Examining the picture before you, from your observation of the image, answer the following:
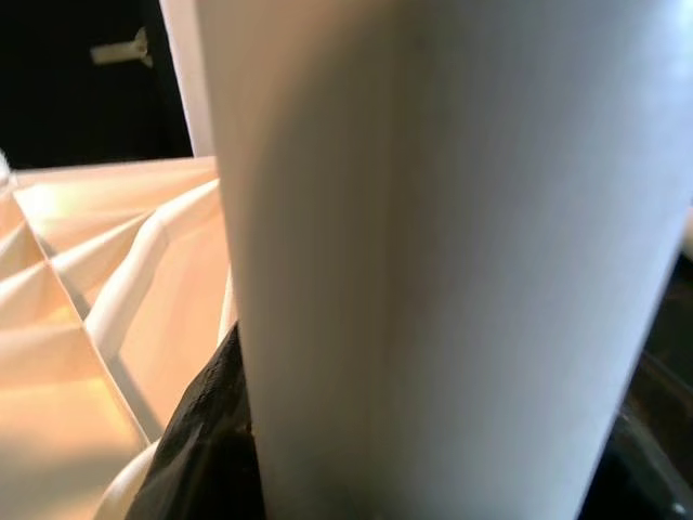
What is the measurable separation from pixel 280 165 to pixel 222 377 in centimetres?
3.6

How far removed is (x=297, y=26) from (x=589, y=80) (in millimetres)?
29

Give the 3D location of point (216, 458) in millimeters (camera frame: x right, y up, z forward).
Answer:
(-18, -28, 59)

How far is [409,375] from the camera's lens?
0.177 feet

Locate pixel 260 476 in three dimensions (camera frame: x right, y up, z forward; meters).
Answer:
(-0.013, -0.033, 0.064)

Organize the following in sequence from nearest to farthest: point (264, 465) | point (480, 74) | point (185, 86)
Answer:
point (480, 74) → point (264, 465) → point (185, 86)

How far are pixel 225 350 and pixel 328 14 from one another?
52mm

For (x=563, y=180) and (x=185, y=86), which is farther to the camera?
(x=185, y=86)

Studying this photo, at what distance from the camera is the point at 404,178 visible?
0.152 feet

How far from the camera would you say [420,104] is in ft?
0.143

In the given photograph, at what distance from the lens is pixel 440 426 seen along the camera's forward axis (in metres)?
0.056

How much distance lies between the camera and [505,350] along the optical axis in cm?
5.3

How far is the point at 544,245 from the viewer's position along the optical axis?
4.8 cm

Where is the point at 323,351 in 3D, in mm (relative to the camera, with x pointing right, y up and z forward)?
(-3, -12, 56)

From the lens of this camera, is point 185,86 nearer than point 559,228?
No

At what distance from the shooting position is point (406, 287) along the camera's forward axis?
0.050 metres

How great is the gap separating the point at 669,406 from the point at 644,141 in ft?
0.135

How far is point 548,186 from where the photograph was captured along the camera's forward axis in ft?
0.150

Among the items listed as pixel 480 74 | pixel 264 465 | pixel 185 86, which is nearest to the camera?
pixel 480 74

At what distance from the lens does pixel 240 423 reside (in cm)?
6.2
